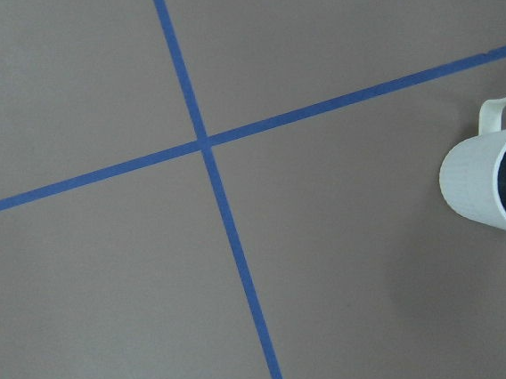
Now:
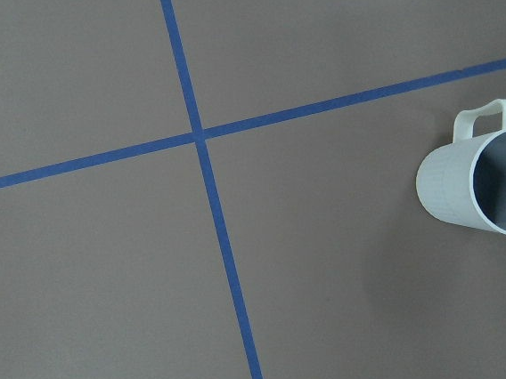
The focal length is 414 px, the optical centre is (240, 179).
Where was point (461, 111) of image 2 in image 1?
[487, 101]
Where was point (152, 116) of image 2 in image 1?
[156, 126]
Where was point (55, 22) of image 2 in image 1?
[53, 37]
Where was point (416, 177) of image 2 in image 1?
[439, 174]
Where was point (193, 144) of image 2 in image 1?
[199, 152]
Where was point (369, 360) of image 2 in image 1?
[394, 368]
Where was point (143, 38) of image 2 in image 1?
[142, 46]
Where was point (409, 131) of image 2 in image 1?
[429, 124]
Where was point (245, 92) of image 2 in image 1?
[250, 95]
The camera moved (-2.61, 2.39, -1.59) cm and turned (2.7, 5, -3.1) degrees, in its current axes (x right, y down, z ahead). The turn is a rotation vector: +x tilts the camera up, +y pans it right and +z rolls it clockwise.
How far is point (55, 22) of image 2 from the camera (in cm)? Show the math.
Match in image 1: (53, 37)
Lens distortion: small
Corrected for the turn = (53, 37) rotated by (-2.7, -5, 3.1) degrees = (19, 42)
Shift in x = 19 - 55 = -36 px
Pixels from centre = 19 - 240 = -221 px
Depth = (focal length · move right - pixels from centre · move ahead) / shift = (414 · (-2.61) - (-221) · (-1.59)) / (-36) = (-1080.54 - 351.39) / (-36) = -1431.93 / (-36) = 39.8 cm
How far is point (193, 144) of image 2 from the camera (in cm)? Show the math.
Match in image 1: (199, 152)
Lens distortion: small
Corrected for the turn = (199, 152) rotated by (-2.7, -5, 3.1) degrees = (163, 168)
Shift in x = 163 - 193 = -30 px
Pixels from centre = 163 - 240 = -77 px
Depth = (focal length · move right - pixels from centre · move ahead) / shift = (414 · (-2.61) - (-77) · (-1.59)) / (-30) = (-1080.54 - 122.43) / (-30) = -1202.97 / (-30) = 40.1 cm
